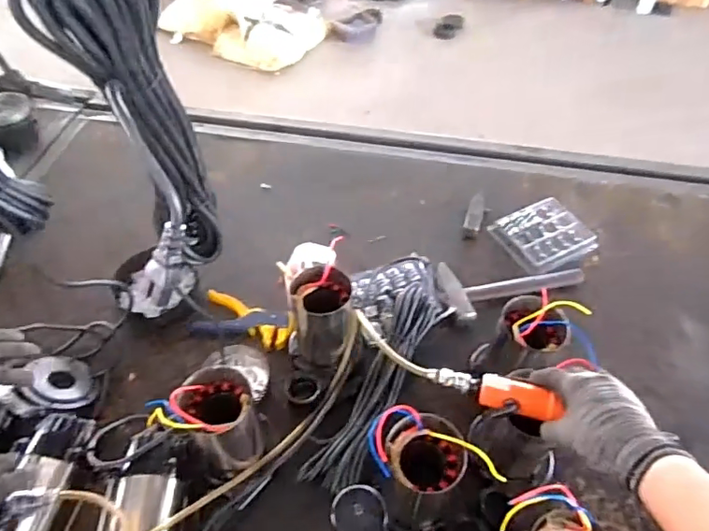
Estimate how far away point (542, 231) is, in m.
1.050
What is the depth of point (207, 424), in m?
0.640
